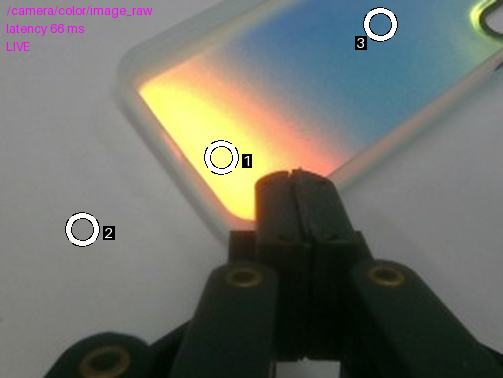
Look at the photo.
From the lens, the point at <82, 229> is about 11.9 cm away.
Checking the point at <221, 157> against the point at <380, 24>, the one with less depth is the point at <221, 157>.
